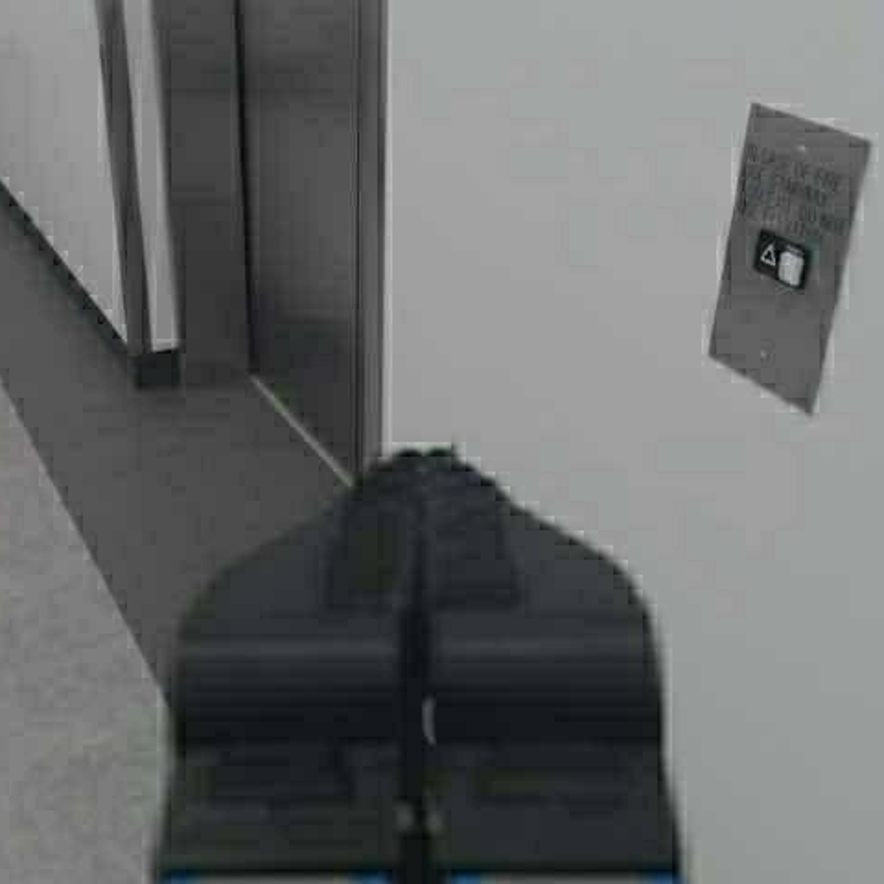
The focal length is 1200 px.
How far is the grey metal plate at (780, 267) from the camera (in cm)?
89.2
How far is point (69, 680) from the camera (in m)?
1.759
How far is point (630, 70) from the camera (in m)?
0.958
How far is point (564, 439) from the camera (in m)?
1.151
